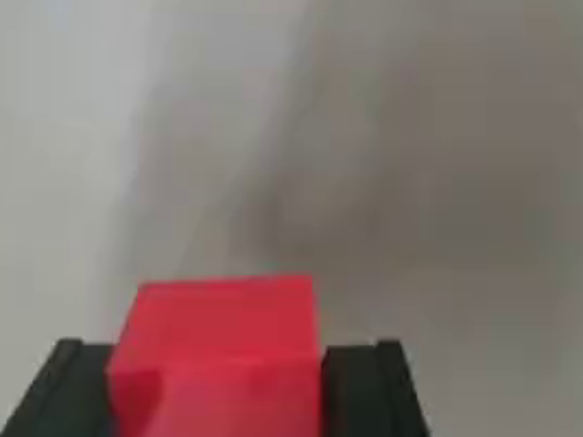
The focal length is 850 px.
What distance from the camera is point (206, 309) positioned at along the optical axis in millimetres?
150

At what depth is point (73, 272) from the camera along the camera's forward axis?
0.26m

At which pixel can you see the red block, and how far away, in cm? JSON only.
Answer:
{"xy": [217, 403], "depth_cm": 13.0}

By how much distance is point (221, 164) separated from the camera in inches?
10.04

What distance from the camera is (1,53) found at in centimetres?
24.6

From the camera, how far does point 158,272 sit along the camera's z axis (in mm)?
264

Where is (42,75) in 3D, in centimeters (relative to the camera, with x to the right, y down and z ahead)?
(-7.4, -4.3, 24.8)

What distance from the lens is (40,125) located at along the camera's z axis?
9.91 inches

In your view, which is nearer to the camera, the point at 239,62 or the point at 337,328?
the point at 239,62

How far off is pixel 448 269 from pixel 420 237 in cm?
1.4

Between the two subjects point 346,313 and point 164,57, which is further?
point 346,313

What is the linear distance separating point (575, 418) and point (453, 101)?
109 millimetres

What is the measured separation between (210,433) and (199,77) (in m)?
0.14

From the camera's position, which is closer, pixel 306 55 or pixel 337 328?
pixel 306 55

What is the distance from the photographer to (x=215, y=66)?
247 millimetres

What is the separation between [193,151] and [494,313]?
0.346ft

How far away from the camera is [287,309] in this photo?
0.489 ft

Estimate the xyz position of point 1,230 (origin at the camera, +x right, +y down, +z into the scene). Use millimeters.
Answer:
(-89, 3, 260)
